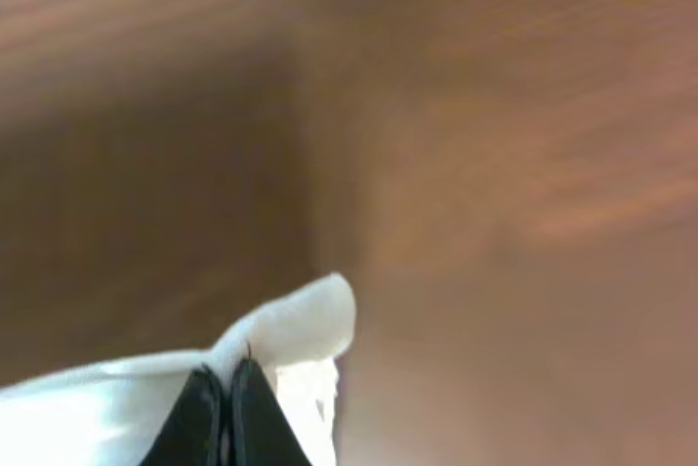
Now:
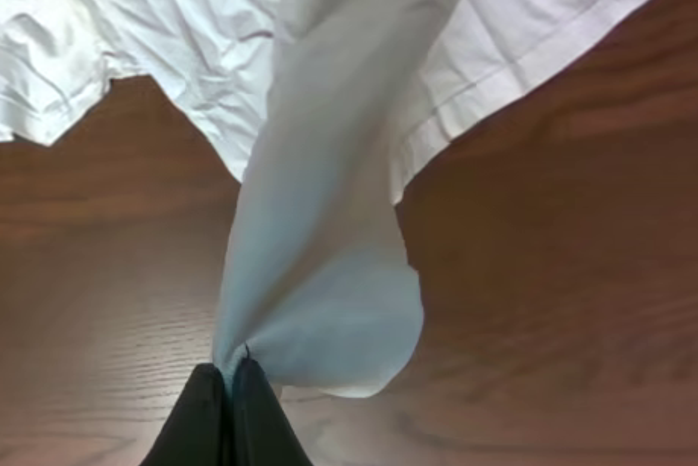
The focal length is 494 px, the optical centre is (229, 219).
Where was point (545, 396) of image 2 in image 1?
out of view
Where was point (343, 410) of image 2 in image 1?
out of view
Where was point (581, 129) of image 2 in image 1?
[553, 231]
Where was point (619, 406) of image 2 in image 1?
out of view
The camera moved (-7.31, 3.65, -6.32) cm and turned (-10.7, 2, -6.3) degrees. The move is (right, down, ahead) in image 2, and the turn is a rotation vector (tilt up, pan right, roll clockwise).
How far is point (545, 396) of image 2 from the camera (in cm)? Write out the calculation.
Match in image 1: out of view, so can't triangulate
Depth by eye ≈ 35.5 cm
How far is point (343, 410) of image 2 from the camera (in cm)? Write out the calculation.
Match in image 1: out of view, so can't triangulate
Depth by eye ≈ 37.8 cm
